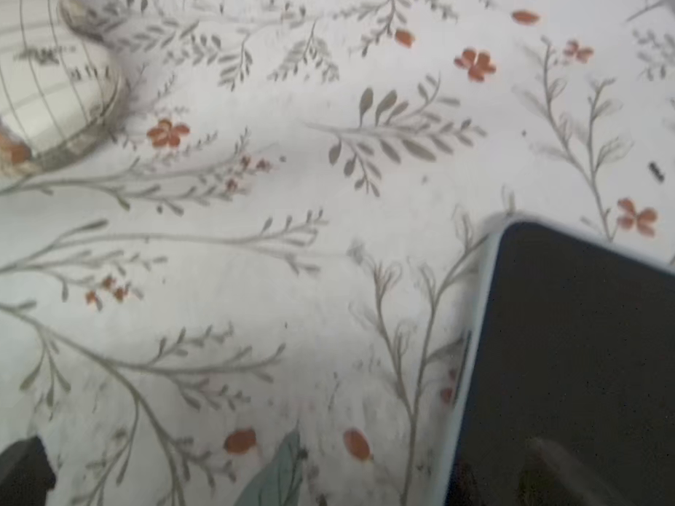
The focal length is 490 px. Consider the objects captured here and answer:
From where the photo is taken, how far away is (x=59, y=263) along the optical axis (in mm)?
151

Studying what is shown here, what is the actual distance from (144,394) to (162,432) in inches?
0.45

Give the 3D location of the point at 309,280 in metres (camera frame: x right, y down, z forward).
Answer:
(-0.010, 0.007, 0.157)

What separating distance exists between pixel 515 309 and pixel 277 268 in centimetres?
7.2

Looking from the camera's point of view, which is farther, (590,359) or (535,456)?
(590,359)

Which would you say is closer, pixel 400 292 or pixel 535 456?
pixel 535 456

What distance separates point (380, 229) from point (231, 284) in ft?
0.17

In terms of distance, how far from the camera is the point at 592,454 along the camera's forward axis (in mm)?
139

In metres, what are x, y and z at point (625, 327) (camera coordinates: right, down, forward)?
(0.082, 0.019, 0.154)

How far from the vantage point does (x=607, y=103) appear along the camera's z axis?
20.3cm

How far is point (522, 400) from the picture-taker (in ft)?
0.46

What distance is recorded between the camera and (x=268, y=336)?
149 millimetres

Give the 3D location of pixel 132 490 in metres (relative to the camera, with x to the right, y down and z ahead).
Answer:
(-0.054, 0.056, 0.128)

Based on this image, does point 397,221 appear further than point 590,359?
Yes

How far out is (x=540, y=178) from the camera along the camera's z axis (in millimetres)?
183

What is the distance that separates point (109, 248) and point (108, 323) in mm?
24

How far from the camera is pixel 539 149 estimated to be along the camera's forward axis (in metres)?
0.19

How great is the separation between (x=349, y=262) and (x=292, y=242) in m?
0.02

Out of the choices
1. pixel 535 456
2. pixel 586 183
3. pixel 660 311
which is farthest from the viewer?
pixel 586 183

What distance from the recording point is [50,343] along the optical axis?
0.14m

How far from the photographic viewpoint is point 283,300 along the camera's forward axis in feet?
0.50

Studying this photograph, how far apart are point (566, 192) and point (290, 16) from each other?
13.1 centimetres

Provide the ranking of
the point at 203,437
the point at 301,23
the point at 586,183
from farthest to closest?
the point at 301,23, the point at 586,183, the point at 203,437
